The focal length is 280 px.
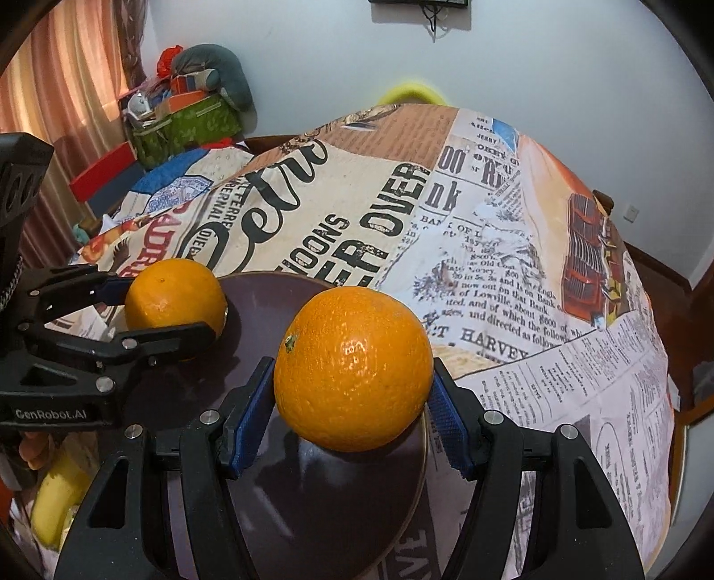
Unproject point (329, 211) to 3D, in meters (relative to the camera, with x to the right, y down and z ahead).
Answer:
(-0.019, -0.083, 0.262)

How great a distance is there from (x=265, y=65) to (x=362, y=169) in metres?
1.338

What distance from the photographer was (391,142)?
1.071 feet

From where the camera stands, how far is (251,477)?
0.110m

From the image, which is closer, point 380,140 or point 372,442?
point 372,442

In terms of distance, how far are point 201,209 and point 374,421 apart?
0.901 feet

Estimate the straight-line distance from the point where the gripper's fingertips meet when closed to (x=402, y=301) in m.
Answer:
0.078

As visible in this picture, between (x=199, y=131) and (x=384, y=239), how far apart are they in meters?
1.415

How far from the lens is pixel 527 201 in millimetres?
267

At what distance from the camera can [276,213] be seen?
0.270 meters

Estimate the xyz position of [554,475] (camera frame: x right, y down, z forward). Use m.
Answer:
(0.057, 0.050, 0.048)

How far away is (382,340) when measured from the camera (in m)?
0.083

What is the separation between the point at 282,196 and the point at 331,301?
0.748 ft

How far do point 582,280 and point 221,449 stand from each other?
28.6cm

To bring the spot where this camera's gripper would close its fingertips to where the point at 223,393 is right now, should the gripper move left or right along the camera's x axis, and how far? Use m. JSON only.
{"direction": "left", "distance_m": 0.073}

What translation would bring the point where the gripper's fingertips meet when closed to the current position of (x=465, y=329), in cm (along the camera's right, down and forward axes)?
(7.0, -1.6, 3.0)

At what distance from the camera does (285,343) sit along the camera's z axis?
0.099 metres

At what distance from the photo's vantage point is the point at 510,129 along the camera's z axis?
349 millimetres

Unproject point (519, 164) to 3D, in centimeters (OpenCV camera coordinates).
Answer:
(24.2, -18.7, 30.4)

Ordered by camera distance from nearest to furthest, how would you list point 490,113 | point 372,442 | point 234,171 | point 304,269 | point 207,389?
1. point 372,442
2. point 207,389
3. point 304,269
4. point 234,171
5. point 490,113

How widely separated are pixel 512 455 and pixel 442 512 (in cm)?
7.4

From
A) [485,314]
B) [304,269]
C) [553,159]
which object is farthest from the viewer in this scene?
[553,159]

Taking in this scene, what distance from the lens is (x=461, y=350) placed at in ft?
0.488

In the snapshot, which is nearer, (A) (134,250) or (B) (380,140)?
(A) (134,250)

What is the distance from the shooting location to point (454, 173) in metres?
0.291

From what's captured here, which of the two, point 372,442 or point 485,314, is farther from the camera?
point 485,314

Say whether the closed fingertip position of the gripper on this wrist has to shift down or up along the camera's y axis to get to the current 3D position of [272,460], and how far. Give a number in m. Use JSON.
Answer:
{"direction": "down", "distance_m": 0.045}
